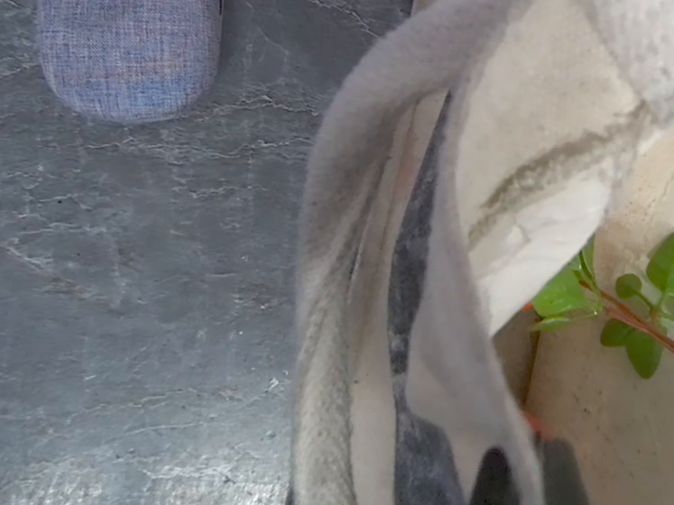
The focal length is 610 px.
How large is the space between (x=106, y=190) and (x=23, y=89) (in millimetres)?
49

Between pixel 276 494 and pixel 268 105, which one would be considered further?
pixel 276 494

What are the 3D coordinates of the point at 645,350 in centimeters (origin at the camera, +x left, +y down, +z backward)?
(-15.4, 4.9, -29.1)

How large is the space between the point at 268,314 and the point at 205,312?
0.087 feet

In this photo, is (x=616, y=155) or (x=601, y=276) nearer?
(x=616, y=155)

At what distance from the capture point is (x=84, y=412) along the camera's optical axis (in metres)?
0.31

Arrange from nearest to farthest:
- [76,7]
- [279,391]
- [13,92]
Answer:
1. [76,7]
2. [13,92]
3. [279,391]

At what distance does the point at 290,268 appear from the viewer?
1.016ft

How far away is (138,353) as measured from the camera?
30.8cm

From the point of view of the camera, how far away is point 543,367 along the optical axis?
1.039ft

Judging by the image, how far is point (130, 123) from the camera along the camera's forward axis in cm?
29.3

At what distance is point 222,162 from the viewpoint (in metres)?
0.30

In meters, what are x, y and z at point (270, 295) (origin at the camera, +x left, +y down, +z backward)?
(0.027, 0.017, -0.311)

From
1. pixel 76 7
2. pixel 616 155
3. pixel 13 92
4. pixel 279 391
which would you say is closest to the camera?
pixel 616 155

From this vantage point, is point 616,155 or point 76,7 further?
point 76,7

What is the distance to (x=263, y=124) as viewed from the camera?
0.982 ft

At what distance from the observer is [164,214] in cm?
30.0

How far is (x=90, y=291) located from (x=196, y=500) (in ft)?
0.32

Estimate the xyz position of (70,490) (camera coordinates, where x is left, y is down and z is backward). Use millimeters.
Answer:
(102, 88, -313)

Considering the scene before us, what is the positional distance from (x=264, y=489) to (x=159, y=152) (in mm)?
152

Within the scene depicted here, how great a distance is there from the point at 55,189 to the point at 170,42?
0.262 ft

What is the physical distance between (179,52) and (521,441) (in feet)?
0.71

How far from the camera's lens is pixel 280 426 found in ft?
1.05
